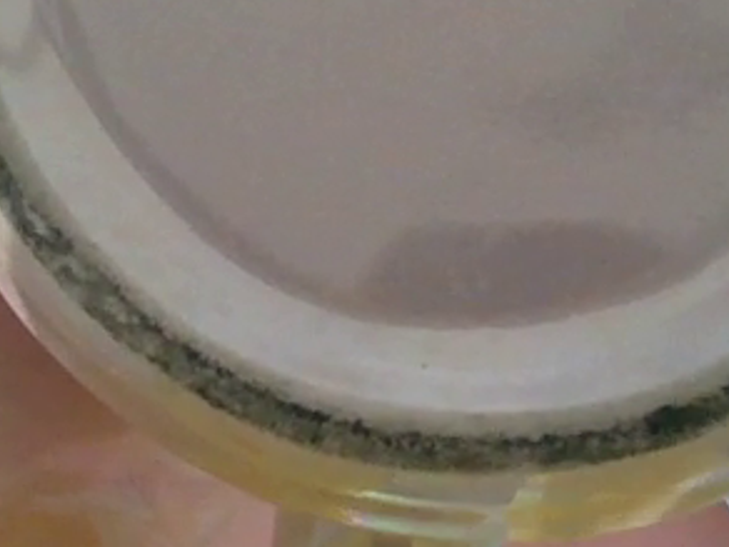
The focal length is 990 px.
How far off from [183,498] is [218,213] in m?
0.05

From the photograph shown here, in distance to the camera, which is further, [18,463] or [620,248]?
[18,463]

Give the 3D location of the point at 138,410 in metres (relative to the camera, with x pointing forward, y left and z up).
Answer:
(0.065, 0.015, -0.009)

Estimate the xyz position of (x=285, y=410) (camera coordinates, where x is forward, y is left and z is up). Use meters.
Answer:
(0.061, 0.005, -0.008)

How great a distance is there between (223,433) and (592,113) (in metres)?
0.03

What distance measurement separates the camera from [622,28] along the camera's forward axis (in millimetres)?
60

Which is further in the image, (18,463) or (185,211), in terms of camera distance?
(18,463)

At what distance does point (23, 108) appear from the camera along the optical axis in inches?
2.48

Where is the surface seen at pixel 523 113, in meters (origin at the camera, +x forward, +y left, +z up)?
(0.060, -0.010, 0.010)

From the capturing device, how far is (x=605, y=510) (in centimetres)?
6.2

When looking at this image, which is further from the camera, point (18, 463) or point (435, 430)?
point (18, 463)

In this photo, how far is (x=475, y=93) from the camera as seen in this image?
2.38 inches

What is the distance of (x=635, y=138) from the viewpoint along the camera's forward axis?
0.196 feet

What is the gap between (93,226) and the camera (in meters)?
0.06

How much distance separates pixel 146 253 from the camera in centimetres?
6.3

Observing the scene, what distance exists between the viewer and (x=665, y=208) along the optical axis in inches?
2.35

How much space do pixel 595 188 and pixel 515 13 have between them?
1.2cm

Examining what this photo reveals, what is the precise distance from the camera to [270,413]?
0.06 metres

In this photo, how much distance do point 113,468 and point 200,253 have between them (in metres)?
0.04

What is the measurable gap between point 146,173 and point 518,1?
2.6 centimetres
